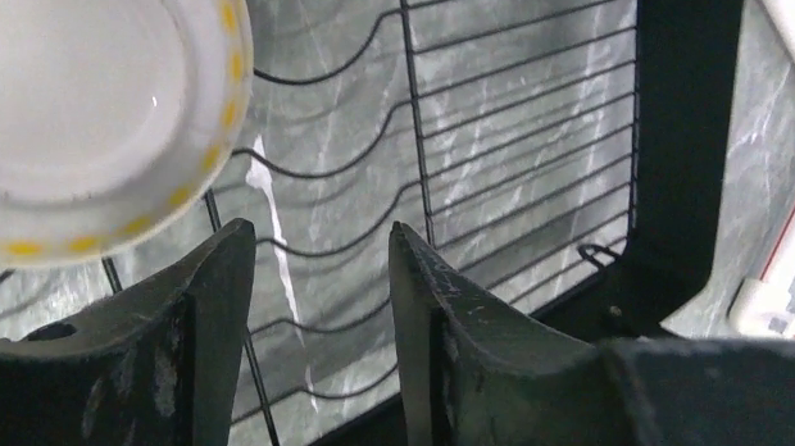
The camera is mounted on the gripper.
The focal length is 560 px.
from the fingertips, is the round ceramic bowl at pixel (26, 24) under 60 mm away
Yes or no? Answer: no
